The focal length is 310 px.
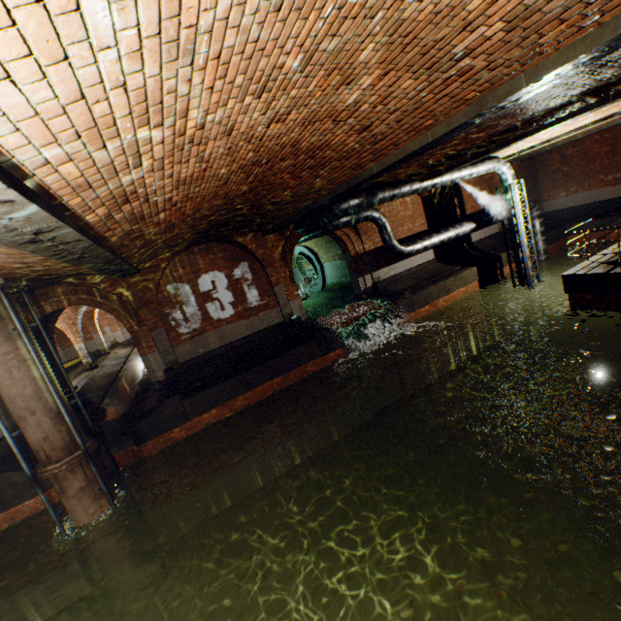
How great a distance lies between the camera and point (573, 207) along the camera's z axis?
19484mm

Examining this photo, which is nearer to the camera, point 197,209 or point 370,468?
point 197,209

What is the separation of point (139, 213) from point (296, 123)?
97.6 inches

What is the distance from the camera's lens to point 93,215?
134 inches

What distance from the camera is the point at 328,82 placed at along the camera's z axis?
9.17 feet

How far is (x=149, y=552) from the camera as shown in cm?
1004

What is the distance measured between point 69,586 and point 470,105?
14852 millimetres

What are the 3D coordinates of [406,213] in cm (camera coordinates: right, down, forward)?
(501, -506, 1627)

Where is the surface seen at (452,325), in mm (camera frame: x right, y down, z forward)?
(6867, 727, 15000)

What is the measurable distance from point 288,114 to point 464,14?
5.34 feet

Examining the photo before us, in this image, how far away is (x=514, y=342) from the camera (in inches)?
643

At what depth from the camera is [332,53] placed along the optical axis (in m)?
2.38

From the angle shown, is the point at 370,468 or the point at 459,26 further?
the point at 370,468

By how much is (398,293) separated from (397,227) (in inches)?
167

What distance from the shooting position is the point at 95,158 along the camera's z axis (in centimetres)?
231

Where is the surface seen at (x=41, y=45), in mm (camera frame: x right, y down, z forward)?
(-1095, -1079, 1263)

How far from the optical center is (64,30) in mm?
1260

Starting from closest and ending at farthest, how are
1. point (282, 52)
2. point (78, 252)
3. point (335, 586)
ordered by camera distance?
point (282, 52) < point (78, 252) < point (335, 586)

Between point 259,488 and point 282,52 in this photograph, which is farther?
point 259,488

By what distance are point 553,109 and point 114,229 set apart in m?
8.70

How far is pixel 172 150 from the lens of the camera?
115 inches

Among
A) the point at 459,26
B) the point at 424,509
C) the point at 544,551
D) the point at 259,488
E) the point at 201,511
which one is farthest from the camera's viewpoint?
the point at 259,488

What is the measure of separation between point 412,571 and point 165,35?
1109 centimetres
